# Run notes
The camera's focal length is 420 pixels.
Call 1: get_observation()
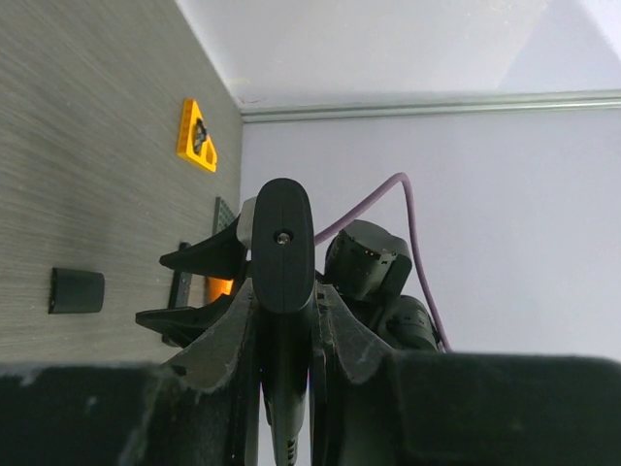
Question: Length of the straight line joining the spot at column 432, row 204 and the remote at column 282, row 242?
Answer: Roughly 90.4 centimetres.

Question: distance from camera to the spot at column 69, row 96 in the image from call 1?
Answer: Roughly 38.1 centimetres.

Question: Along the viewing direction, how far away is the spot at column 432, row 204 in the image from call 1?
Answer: Roughly 95.4 centimetres.

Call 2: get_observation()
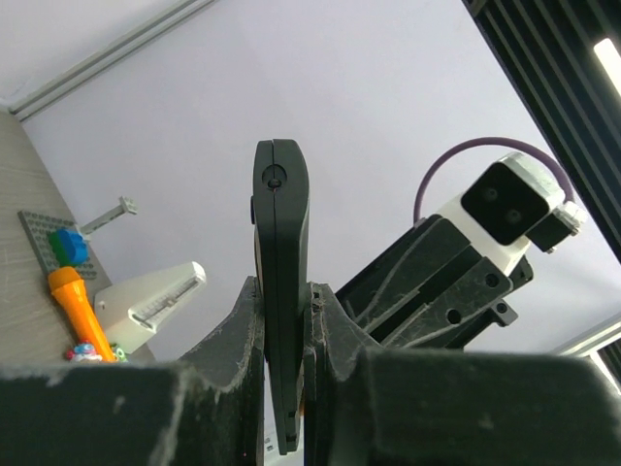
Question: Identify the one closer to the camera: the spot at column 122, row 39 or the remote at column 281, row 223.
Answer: The remote at column 281, row 223.

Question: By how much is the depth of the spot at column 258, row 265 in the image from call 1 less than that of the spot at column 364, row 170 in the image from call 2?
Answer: 78.7 centimetres.

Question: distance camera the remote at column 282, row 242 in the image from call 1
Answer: Roughly 9.8 centimetres.

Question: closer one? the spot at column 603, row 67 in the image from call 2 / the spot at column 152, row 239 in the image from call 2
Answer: The spot at column 152, row 239 in the image from call 2.

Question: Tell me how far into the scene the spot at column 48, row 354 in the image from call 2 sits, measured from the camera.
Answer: Roughly 58.5 centimetres.

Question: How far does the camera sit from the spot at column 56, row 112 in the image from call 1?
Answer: Roughly 36.3 centimetres.

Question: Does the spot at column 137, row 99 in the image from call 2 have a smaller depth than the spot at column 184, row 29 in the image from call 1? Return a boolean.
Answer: False

